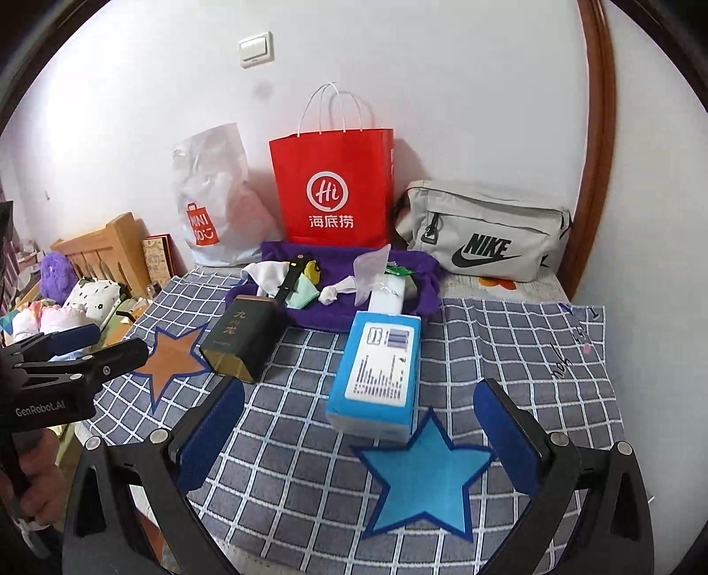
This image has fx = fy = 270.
true width of the blue box: 8.9cm.
the grey Nike bag at x=478, y=230 → the blue box at x=372, y=400 length: 37.3cm.
estimated depth of the blue box: 26.8cm.
the grey Nike bag z distance from camera: 46.7cm.
